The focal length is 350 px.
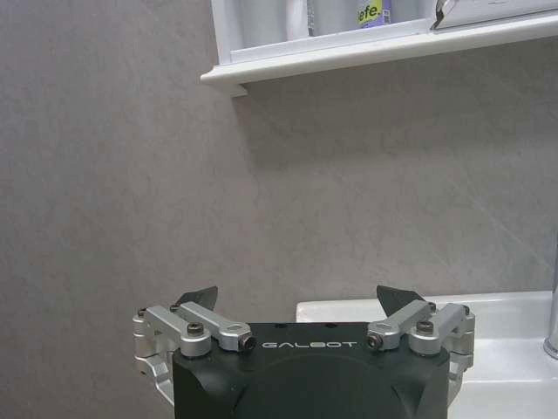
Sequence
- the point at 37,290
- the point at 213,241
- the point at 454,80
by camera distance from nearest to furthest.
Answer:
the point at 454,80, the point at 213,241, the point at 37,290

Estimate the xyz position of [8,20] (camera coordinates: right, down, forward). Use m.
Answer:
(-0.481, -0.340, 0.600)

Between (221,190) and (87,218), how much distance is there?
0.276 m

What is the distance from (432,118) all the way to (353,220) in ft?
0.649

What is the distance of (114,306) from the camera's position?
2.227 ft

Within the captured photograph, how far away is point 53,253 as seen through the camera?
26.70 inches

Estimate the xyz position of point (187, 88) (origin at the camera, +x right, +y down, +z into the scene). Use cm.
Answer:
(-15.7, -20.9, 57.2)

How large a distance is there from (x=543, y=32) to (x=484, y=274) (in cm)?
34.7

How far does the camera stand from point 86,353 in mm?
713

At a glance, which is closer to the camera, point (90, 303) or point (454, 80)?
point (454, 80)

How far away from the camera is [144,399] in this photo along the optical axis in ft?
2.337

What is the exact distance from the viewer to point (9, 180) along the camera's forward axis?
2.172ft

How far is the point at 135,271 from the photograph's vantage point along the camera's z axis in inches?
25.80

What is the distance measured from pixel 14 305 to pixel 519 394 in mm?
924

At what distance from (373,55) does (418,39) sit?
0.175 feet

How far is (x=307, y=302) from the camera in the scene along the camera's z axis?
60.5cm

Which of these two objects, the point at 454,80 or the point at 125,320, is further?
the point at 125,320

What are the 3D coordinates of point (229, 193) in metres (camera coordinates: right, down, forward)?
(-0.088, -0.034, 0.594)

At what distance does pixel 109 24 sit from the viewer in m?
0.573

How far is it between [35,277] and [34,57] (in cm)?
42.5

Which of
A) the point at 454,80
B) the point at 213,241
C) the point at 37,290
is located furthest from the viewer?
the point at 37,290

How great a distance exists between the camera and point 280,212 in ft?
1.922

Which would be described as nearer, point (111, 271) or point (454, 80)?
point (454, 80)
